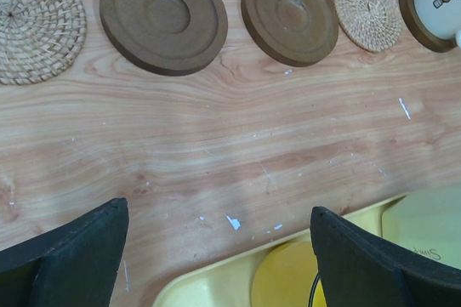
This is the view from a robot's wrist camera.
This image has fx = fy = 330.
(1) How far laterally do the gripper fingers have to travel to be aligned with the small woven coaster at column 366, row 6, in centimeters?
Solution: 16.3cm to the right
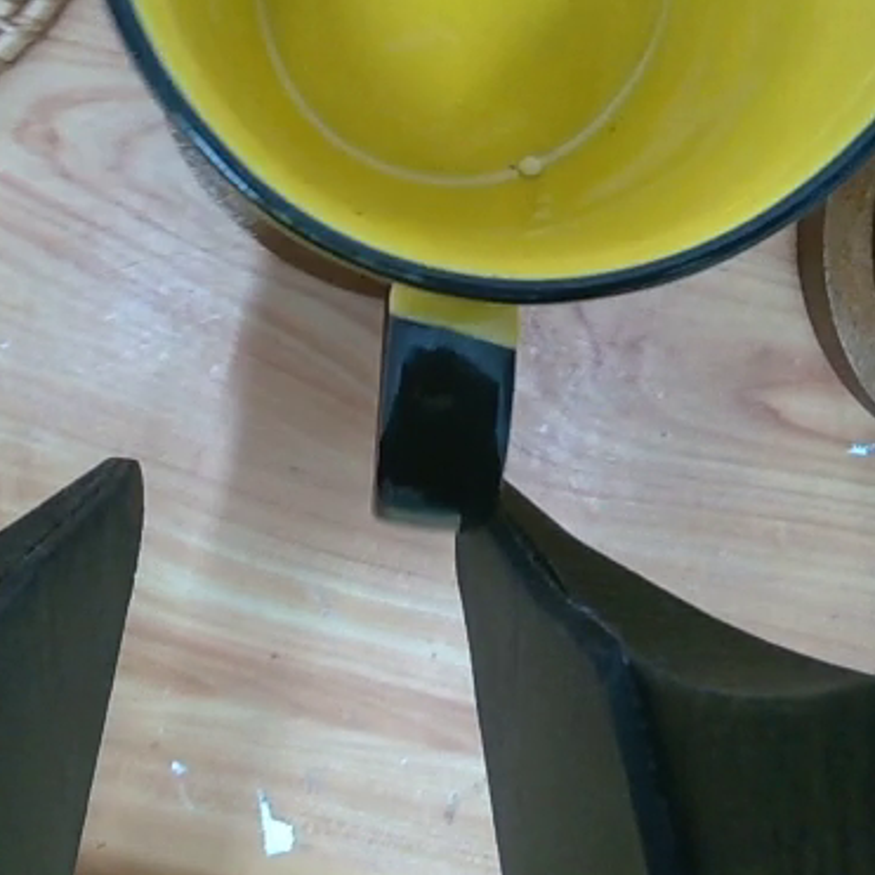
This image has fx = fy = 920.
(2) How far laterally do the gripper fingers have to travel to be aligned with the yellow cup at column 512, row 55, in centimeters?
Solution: 3.9cm to the right
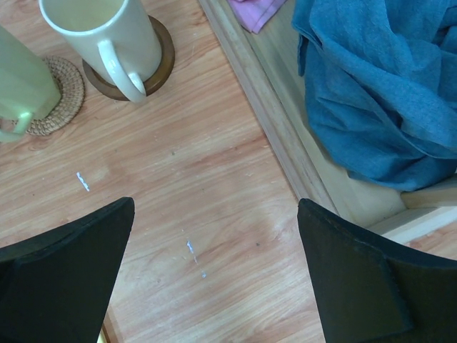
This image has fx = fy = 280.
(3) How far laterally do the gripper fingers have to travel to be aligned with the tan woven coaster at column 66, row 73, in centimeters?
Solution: 18.6cm to the left
